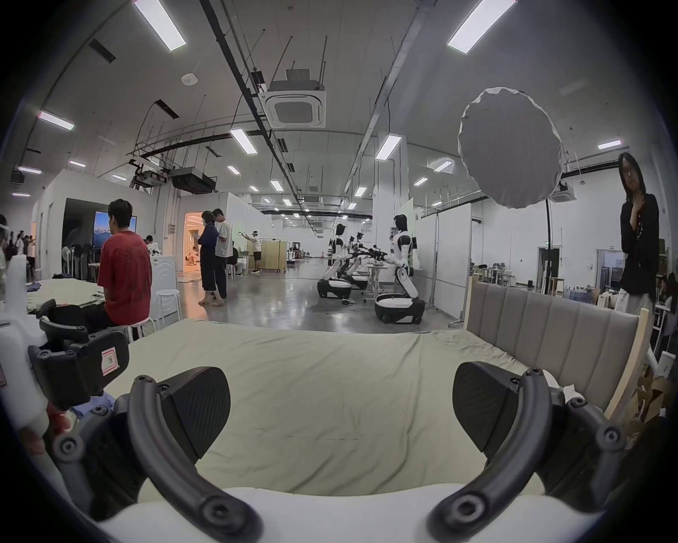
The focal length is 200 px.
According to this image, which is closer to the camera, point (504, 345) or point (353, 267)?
point (504, 345)

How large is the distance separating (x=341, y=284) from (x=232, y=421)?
3809 mm

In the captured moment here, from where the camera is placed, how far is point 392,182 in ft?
20.40

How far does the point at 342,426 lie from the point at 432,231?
3817 millimetres

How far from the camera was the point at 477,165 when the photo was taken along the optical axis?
43.87 inches

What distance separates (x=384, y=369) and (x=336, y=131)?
7.36 m

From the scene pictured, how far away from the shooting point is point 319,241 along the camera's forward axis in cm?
845.4

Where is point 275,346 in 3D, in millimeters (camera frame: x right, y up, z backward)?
(-312, -373, -927)

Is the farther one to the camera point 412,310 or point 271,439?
point 412,310

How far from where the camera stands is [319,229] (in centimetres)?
841.2

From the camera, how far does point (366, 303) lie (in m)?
3.91

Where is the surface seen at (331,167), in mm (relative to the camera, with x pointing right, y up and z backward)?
(-343, 4664, -8284)

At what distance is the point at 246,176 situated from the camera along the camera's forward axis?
810.4 centimetres

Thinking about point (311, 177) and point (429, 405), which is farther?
point (311, 177)

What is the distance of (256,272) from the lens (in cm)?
766.2

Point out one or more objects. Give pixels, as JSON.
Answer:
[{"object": "grey padded headboard", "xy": [551, 323]}]

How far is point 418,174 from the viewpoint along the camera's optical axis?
7.96m

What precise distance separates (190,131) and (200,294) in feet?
17.32
